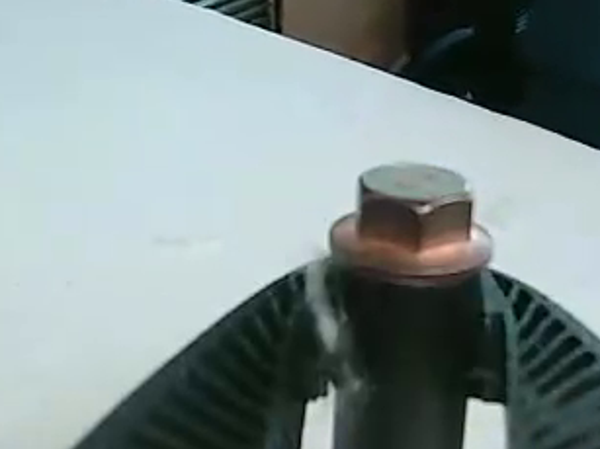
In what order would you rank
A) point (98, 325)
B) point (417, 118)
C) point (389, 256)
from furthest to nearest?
point (417, 118)
point (98, 325)
point (389, 256)

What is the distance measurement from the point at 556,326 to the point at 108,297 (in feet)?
0.734

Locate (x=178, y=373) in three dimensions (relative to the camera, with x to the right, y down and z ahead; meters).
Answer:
(-0.014, 0.017, 0.110)

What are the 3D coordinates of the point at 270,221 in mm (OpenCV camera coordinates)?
(-11, -1, 350)

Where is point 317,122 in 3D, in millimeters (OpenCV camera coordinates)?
(8, -48, 414)

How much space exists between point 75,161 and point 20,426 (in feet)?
0.439

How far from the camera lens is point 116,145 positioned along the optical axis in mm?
385

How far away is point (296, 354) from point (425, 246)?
0.021 m

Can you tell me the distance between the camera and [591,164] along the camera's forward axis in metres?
0.405

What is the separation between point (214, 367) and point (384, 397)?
23 mm

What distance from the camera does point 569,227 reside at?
1.190ft

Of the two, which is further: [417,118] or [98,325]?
[417,118]

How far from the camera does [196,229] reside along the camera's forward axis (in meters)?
0.344

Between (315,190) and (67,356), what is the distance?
0.120 m

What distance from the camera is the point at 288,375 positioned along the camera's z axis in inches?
4.33

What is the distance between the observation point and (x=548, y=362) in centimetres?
10.5

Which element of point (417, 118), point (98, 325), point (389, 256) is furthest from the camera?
point (417, 118)

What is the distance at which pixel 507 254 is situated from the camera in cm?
34.3

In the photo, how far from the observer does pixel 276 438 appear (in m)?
0.101

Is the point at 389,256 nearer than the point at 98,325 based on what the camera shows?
Yes

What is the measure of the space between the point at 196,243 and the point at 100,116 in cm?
9.9

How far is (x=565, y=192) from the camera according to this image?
384 millimetres
